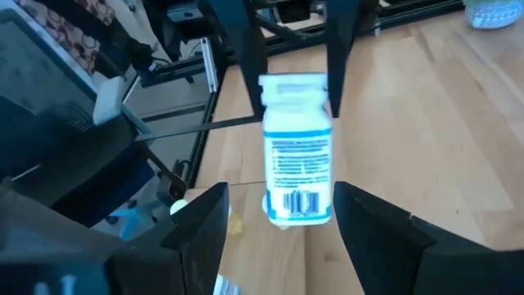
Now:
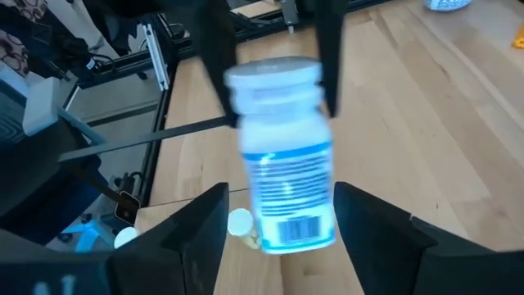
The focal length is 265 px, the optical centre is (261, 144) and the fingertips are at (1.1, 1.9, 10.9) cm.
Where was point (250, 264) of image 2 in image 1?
[277, 246]
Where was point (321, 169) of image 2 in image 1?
[323, 150]
